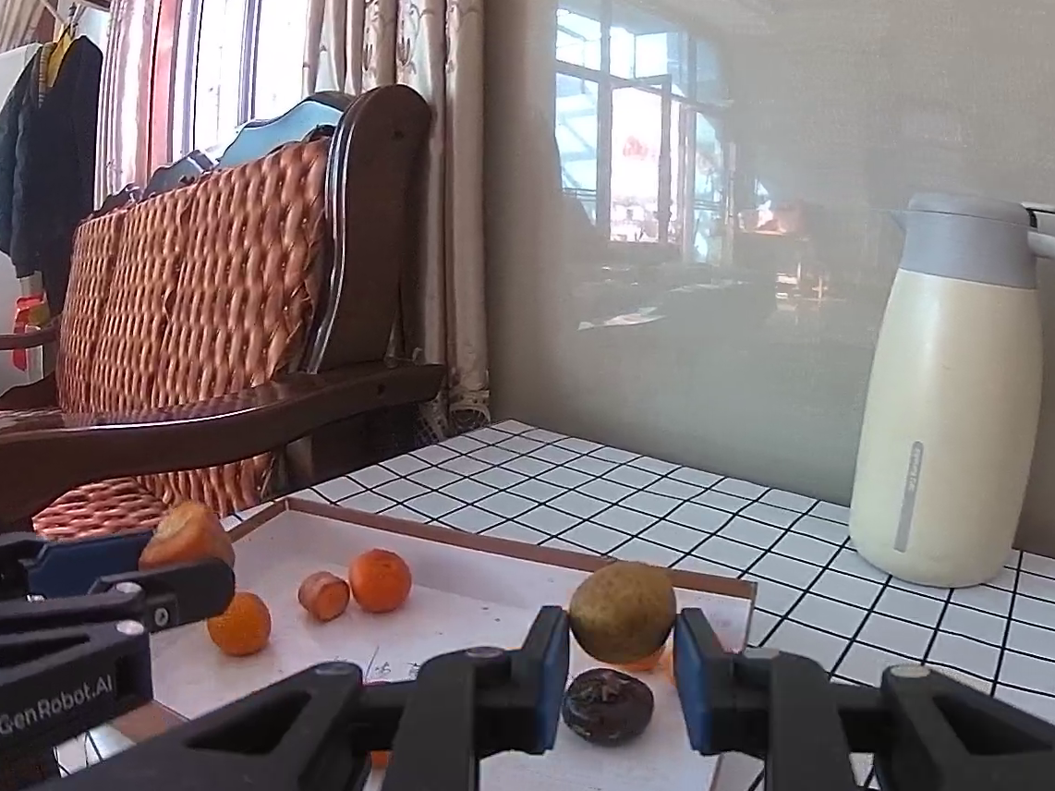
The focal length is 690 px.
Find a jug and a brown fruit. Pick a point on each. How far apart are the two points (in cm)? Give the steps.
Jug: pixel (949, 432), depth ≈ 43.1 cm
Brown fruit: pixel (620, 611), depth ≈ 14.1 cm
Difference in the image plane ≈ 22.9 cm
Depth difference = 43.1 - 14.1 = 29.0 cm
Total distance = √(difference in the image plane² + depth difference²) = √(22.9² + 29.0²) = 37.0 cm
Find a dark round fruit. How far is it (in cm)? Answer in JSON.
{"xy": [610, 707], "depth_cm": 31.5}
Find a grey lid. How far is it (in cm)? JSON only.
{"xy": [927, 202], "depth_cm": 41.9}
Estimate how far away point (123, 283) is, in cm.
117.4
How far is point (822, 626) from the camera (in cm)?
42.6
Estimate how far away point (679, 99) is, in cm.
63.4
